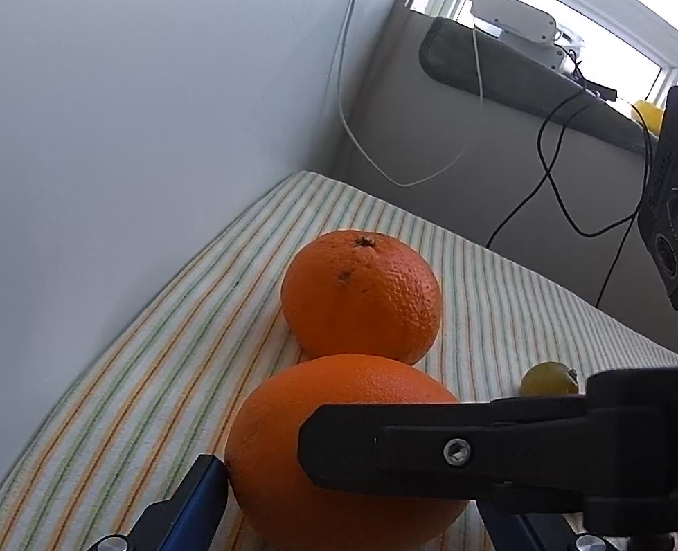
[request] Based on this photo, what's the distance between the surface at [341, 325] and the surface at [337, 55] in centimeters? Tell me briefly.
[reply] Straight line: 27 centimetres.
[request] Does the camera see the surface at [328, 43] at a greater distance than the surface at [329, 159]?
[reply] No
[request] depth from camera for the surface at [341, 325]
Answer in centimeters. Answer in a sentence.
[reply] The camera is 17 centimetres from the surface at [341, 325].
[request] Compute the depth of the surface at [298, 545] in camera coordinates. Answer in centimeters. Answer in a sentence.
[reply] I'd estimate 9 centimetres.
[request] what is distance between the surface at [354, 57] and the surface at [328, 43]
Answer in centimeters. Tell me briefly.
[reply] approx 11 centimetres
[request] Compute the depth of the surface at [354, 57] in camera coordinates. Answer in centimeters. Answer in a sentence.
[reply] I'd estimate 39 centimetres.
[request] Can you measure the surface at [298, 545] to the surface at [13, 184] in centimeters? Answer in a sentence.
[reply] I get 12 centimetres.
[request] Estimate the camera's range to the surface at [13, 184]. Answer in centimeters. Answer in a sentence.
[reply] It's roughly 8 centimetres from the lens.
